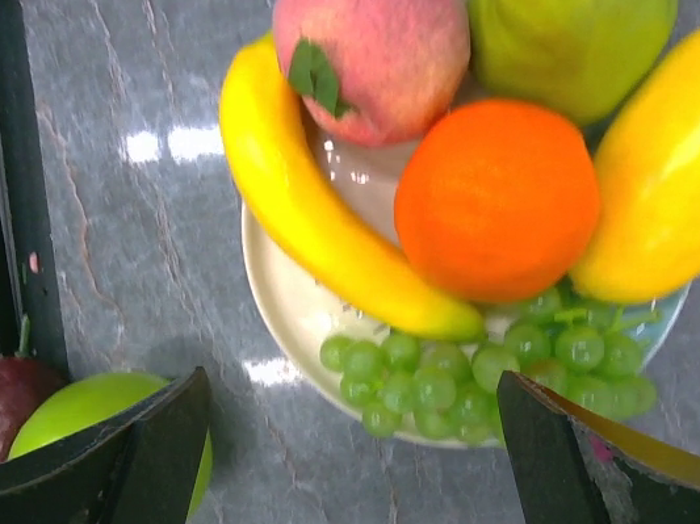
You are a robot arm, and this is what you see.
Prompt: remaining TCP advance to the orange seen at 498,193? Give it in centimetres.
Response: 5.7 cm

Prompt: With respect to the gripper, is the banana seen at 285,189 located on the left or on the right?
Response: left

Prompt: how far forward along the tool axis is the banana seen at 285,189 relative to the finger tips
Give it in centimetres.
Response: 8.9 cm

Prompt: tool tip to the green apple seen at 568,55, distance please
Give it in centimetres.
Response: 12.9 cm

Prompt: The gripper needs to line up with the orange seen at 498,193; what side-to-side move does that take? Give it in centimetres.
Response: right 4.7 cm

